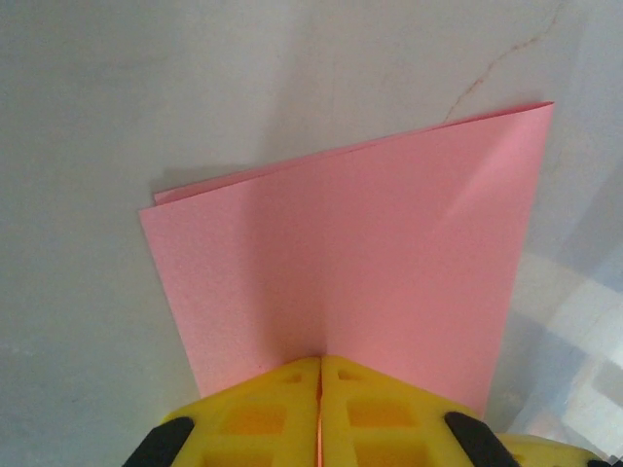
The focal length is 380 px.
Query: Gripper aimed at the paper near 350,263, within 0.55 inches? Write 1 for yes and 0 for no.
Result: 0
